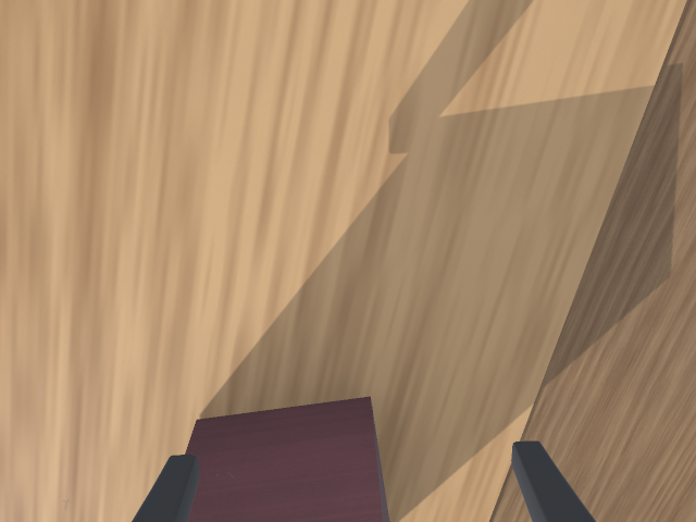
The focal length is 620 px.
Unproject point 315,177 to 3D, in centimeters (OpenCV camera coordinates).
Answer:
(-0.9, -2.3, 17.1)

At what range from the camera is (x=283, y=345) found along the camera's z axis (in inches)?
7.50

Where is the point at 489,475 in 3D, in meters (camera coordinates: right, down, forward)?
(0.048, 0.073, 0.211)

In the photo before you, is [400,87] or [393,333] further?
[393,333]

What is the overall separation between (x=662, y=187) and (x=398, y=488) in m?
0.13

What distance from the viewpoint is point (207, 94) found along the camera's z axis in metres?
0.16

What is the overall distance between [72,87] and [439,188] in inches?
3.96

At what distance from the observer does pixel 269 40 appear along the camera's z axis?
0.517ft

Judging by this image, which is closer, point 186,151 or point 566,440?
point 186,151

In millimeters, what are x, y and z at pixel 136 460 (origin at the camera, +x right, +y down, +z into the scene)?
(-70, 66, 205)

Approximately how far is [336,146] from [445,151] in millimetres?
30

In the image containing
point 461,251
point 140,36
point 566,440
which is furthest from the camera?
point 566,440

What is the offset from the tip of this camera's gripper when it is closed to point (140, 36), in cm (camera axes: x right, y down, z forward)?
(-5.4, -10.5, 0.2)

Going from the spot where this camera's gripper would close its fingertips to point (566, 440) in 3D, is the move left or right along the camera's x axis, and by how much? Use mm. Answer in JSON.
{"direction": "right", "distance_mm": 72}

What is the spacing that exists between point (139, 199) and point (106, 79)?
0.106 ft

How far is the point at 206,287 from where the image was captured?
18.3 cm

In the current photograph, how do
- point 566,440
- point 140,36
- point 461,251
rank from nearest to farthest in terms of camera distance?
point 140,36
point 461,251
point 566,440

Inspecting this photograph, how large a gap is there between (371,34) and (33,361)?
139mm

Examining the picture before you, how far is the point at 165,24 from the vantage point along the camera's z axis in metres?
0.16

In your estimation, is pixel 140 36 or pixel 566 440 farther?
pixel 566 440

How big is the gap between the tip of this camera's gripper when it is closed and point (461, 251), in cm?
6.6

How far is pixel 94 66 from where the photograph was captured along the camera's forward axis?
15.9cm

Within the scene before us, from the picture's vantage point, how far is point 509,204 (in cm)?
17.5

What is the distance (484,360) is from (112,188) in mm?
121

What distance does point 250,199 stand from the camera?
0.567 feet

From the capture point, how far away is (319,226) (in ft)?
0.58
